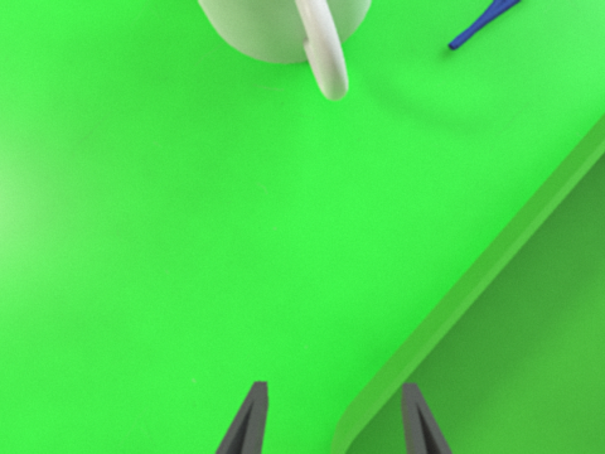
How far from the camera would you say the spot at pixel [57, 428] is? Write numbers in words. twenty-four centimetres
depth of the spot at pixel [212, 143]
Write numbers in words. twenty-four centimetres
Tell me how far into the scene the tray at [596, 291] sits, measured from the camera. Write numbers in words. twenty-one centimetres
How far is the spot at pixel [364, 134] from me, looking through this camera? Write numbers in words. twenty-three centimetres
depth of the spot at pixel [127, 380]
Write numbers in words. twenty-three centimetres
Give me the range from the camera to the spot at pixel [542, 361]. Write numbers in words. twenty-one centimetres
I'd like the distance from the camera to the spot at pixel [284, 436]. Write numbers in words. twenty-two centimetres
